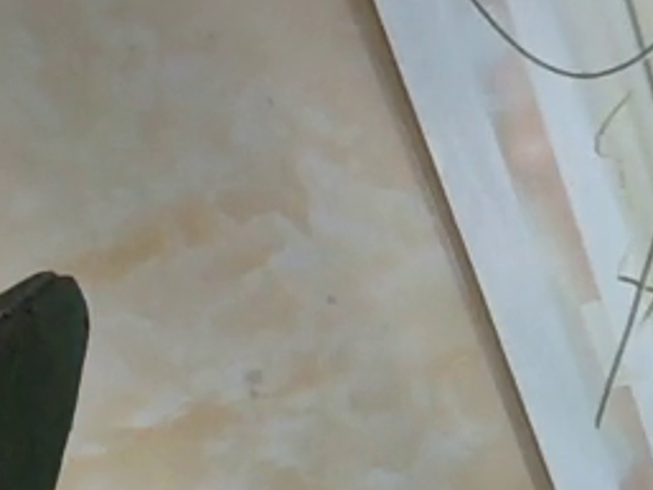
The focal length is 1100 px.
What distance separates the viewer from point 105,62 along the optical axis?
0.259 metres

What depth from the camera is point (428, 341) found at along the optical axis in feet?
0.943

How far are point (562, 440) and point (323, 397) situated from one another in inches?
2.56

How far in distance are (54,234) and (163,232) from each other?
0.027 m

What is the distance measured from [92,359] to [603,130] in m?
0.142

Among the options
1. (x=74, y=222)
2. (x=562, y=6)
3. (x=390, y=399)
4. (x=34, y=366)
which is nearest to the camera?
(x=34, y=366)

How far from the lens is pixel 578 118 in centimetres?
26.3

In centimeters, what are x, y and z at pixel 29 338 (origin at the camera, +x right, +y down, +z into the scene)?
(-3.4, 1.1, 13.1)

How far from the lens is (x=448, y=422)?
0.297 m

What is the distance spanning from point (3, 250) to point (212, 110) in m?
0.063

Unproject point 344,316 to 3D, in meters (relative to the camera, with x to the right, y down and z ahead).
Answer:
(0.005, 0.018, 0.285)

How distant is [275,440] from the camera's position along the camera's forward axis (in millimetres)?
299

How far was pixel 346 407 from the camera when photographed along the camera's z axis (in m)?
0.295

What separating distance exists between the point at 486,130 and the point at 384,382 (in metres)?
0.073

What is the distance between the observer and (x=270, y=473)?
303mm

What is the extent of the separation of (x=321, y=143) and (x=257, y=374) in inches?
2.59

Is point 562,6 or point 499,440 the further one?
point 499,440

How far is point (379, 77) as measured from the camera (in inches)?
10.21

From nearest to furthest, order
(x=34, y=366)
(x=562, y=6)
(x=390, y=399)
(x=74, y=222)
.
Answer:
(x=34, y=366), (x=562, y=6), (x=74, y=222), (x=390, y=399)

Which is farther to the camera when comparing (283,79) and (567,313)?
(567,313)

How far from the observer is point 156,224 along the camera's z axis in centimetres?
27.5

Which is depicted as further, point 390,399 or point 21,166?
point 390,399

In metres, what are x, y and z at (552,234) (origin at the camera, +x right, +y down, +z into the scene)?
(0.057, -0.003, 0.274)
